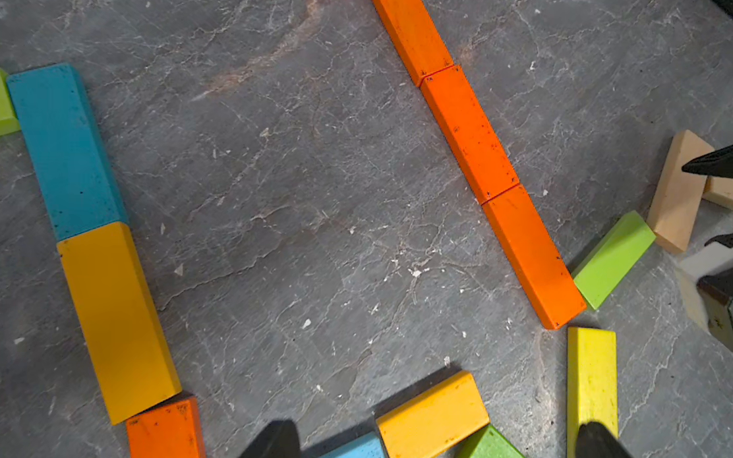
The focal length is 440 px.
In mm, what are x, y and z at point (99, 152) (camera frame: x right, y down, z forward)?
(-140, -40, 261)

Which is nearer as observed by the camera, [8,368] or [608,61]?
[8,368]

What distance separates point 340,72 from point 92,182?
0.15m

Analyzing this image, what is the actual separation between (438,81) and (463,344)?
0.16 m

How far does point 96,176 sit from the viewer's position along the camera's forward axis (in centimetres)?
25.7

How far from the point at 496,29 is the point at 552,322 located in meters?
0.21

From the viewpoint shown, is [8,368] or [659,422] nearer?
[8,368]

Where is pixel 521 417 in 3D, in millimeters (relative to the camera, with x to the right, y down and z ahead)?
(99, 110, 273)

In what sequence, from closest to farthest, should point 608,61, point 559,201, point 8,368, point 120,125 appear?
point 8,368, point 120,125, point 559,201, point 608,61

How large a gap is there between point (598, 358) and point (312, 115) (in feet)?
0.77

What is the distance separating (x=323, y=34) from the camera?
0.30 m

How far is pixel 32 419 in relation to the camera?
0.25 meters

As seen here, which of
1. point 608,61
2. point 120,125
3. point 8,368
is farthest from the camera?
point 608,61

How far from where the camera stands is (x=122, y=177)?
0.896 feet

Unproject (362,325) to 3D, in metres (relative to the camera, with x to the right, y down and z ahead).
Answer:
(0.001, 0.053, 0.273)

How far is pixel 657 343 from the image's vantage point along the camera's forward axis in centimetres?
29.0

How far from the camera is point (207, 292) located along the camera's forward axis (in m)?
0.27

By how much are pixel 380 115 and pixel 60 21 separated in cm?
19.3

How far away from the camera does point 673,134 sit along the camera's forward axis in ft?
1.06

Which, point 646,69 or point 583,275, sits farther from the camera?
point 646,69

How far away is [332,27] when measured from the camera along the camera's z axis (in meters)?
0.30

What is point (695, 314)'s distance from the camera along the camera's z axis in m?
0.21

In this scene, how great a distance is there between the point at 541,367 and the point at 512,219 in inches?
3.61
